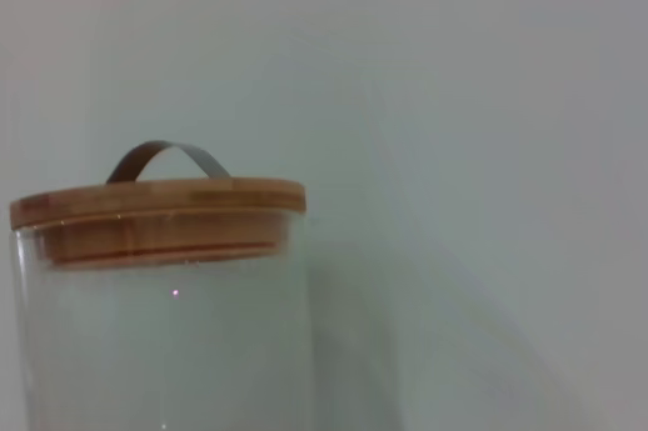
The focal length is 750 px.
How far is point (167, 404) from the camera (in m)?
0.351
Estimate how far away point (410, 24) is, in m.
0.433
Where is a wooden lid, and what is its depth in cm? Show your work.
Location: (124, 221)
Opposite edges: (10, 210), (304, 194)
Span in the image = sqrt((304 - 10)^2 + (210 - 194)^2) = 294 px
Actual span: about 14.0 cm
Depth = focal length * actual span / span in the image = 750 * 14.0 / 294 = 35.7 cm
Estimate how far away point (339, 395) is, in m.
0.487
